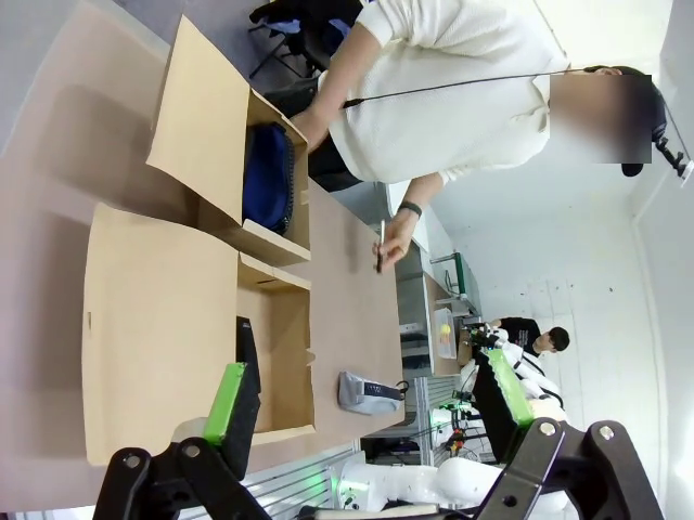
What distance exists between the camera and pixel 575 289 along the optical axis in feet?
11.43

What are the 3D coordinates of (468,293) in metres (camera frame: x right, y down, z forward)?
(0.754, 0.168, 2.344)

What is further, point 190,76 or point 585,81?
point 585,81

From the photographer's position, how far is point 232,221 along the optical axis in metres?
0.51

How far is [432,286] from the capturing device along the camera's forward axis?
2166 millimetres

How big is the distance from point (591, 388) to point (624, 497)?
397.2 cm

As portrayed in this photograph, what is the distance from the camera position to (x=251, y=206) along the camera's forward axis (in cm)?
60.2

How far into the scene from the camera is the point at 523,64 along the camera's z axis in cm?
71.6

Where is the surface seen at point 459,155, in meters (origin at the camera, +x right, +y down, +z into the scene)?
(0.274, -0.269, 0.908)

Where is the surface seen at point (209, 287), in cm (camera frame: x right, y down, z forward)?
(-15.5, 2.5, 42.8)

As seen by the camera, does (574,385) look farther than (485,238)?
No

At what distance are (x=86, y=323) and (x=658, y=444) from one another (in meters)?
4.24

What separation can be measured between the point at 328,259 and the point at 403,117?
0.37 meters

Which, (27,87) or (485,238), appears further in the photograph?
(485,238)

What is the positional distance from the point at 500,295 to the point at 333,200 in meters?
3.29

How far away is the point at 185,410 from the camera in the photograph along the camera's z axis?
0.35 metres

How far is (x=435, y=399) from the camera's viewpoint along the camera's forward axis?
209.1 centimetres

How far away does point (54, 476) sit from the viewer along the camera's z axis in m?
0.27

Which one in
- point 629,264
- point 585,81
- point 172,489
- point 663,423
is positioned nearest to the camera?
point 172,489

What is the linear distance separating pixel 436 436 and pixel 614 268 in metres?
2.81

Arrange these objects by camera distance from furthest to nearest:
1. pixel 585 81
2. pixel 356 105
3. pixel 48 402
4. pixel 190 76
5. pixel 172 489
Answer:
pixel 356 105
pixel 585 81
pixel 190 76
pixel 48 402
pixel 172 489

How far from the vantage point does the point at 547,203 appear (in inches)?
141.28

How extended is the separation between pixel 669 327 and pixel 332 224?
3575 mm
